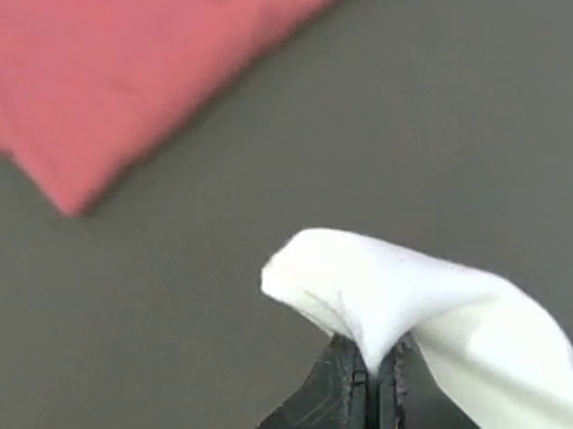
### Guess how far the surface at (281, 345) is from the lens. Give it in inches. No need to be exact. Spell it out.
Twelve inches.

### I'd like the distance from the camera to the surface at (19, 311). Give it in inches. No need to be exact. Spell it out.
Thirteen inches.

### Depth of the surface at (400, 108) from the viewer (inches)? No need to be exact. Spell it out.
Fourteen inches.

